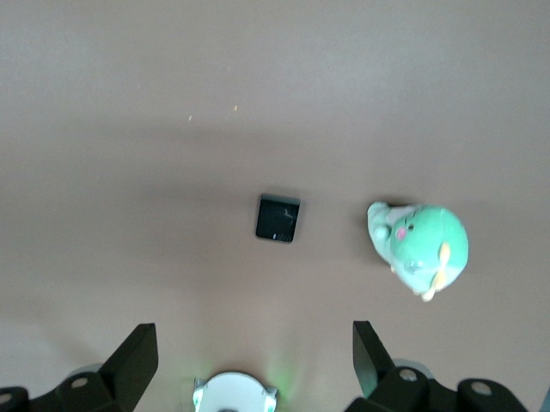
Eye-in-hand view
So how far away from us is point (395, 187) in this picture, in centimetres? 58.8 centimetres from the camera.
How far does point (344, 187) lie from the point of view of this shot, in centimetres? It's roughly 59.4 centimetres from the lens.
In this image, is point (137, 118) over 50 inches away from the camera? no
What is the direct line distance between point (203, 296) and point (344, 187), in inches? It comes to 14.2 inches.
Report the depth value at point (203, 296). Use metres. Maybe 0.682 metres.
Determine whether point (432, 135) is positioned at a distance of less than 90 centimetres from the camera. yes
